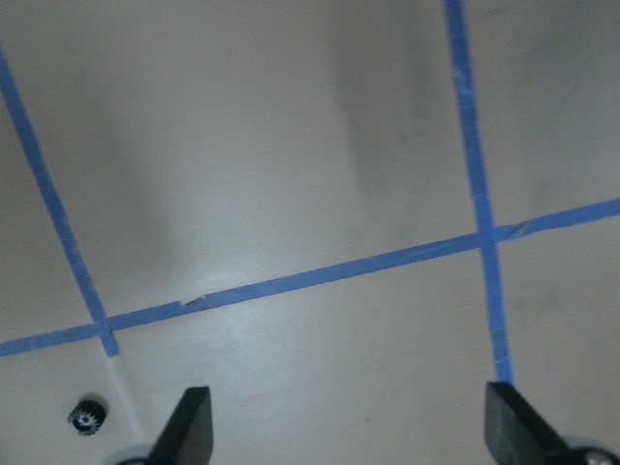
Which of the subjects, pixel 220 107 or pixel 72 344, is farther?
pixel 72 344

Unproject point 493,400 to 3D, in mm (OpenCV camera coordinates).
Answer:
(56, 52, 138)

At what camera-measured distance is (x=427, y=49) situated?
0.239 metres

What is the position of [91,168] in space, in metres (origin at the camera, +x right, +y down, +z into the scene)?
(-0.129, -0.038, 0.263)

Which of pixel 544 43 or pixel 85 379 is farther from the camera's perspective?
pixel 85 379

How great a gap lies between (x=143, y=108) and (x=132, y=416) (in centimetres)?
20.8

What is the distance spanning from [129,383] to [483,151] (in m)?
0.269

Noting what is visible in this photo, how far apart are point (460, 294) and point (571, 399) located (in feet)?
0.362

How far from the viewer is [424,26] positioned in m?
0.236

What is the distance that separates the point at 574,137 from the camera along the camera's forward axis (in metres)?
0.250

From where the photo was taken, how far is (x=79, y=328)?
29.3 centimetres

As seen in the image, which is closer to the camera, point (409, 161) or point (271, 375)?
point (409, 161)

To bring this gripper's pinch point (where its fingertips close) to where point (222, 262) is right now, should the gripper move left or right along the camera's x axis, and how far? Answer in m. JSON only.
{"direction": "left", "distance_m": 0.067}

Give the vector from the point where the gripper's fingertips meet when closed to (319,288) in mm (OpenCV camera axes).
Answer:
(-7, -23, 120)

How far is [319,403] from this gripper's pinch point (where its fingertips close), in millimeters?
155

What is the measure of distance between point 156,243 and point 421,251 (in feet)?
0.528

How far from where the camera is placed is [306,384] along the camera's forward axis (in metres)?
0.300

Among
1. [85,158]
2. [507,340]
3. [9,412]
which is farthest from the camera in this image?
[9,412]

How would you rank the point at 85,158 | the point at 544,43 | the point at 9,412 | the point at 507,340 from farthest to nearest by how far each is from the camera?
the point at 9,412 → the point at 507,340 → the point at 85,158 → the point at 544,43

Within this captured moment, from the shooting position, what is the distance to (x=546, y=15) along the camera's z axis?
232 millimetres

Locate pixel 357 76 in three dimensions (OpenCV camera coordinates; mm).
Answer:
(25, -85, 244)

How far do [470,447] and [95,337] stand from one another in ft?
0.866

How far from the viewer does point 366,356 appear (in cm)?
29.3

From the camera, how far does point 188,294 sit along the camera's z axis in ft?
0.932

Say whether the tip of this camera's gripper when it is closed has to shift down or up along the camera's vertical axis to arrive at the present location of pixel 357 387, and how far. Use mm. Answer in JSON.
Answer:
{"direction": "down", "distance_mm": 46}

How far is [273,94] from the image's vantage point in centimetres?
24.8

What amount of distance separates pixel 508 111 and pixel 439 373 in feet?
0.549
